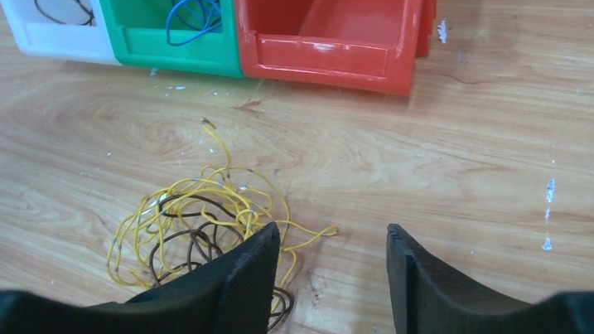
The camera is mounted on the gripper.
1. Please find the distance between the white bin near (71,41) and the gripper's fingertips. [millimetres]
roughly 309mm
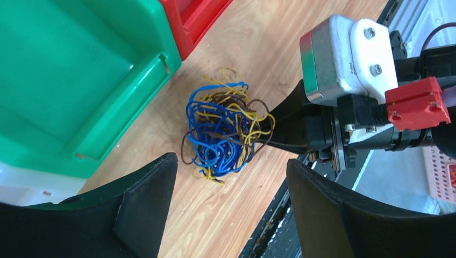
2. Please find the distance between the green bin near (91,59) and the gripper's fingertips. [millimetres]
roughly 147mm
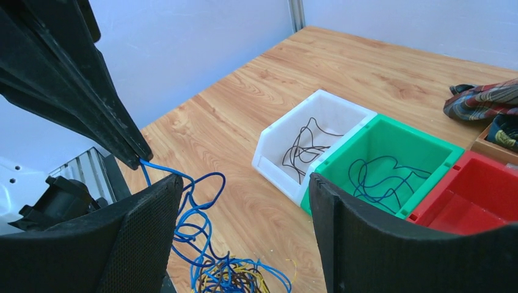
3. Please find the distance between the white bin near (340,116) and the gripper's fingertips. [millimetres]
roughly 356mm
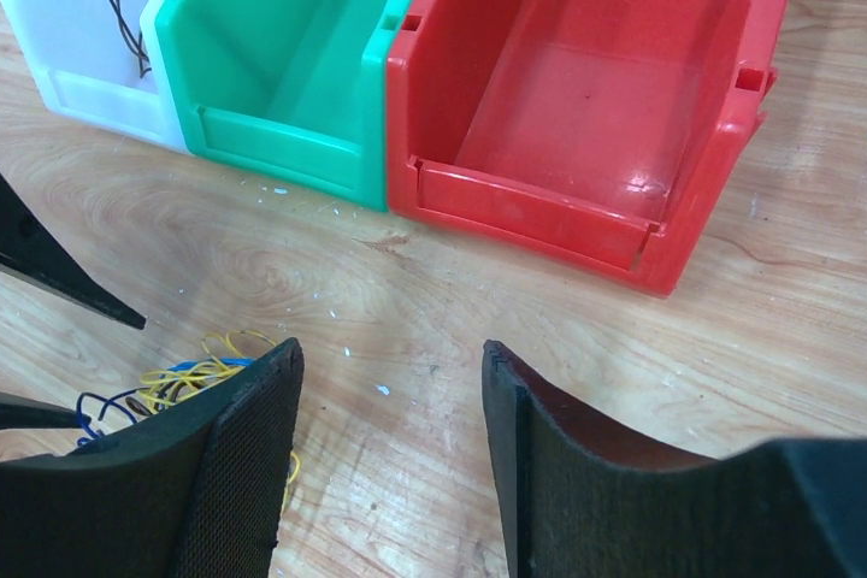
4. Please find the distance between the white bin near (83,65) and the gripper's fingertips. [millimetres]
roughly 301mm
